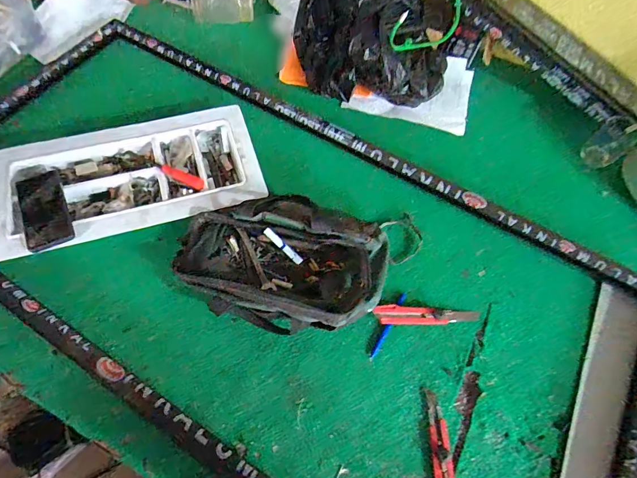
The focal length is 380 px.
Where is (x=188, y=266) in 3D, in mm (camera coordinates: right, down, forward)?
(-221, 46, 639)

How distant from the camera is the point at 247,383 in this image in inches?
24.35

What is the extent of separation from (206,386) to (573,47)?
3.396 feet

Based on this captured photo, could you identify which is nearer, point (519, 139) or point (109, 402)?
point (109, 402)

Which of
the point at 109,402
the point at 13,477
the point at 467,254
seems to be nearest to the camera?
the point at 109,402

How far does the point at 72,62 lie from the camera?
89.8 centimetres

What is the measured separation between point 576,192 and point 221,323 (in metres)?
0.882

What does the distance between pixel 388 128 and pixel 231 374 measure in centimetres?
65.9

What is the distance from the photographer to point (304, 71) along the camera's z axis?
0.926 m

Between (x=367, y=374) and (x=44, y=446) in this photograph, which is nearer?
(x=367, y=374)

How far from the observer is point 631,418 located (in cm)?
61.3

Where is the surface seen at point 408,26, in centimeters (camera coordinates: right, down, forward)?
(20.6, -49.0, 91.4)

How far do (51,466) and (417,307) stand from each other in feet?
3.669

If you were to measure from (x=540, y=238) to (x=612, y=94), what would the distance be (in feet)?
1.307

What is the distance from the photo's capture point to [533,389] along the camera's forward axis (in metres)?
0.655

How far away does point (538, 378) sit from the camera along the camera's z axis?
0.659 meters

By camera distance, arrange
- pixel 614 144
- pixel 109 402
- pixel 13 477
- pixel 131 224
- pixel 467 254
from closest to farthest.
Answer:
1. pixel 109 402
2. pixel 131 224
3. pixel 467 254
4. pixel 614 144
5. pixel 13 477

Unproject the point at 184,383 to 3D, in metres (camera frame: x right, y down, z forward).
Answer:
(-0.216, 0.234, 0.603)

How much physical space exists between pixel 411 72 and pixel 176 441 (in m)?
0.858

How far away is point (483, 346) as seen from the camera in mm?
682

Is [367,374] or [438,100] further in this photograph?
[438,100]

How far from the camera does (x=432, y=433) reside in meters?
0.601

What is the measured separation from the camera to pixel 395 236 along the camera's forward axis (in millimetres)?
776
